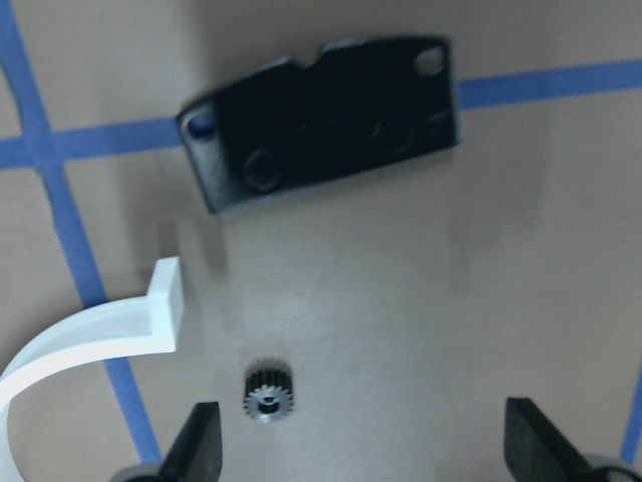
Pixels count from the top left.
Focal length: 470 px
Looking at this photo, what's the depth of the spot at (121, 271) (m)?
0.173 m

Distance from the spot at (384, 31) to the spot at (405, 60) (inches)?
0.5 in

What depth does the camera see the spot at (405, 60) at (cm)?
14.4 cm

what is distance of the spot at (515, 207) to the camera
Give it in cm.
18.0 cm

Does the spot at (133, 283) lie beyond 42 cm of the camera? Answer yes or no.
No

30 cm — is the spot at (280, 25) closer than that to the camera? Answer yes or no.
Yes

